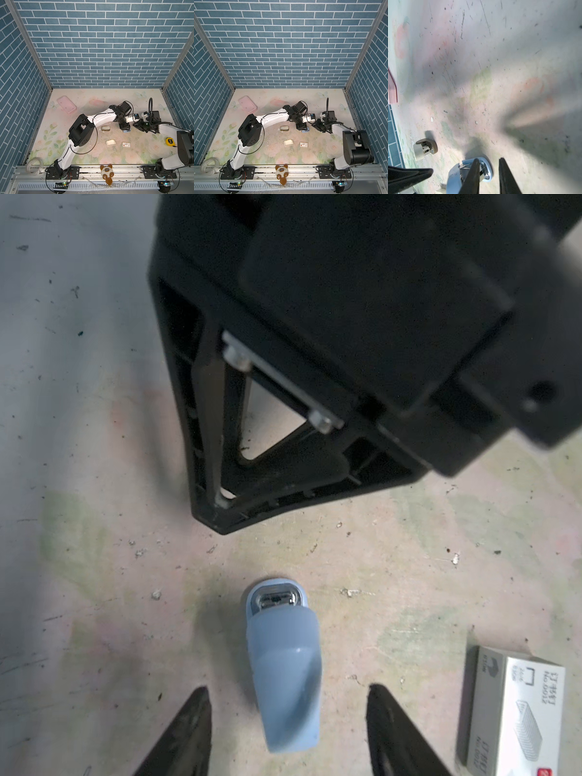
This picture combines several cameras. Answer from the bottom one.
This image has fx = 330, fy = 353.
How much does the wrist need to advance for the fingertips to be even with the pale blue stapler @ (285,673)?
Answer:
Around 0.6 centimetres to go.
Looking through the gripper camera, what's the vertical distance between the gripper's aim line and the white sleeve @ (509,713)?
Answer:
Roughly 5.2 centimetres down.
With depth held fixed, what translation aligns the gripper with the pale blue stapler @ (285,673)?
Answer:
0.0 centimetres right and 0.3 centimetres up, then it's aligned.
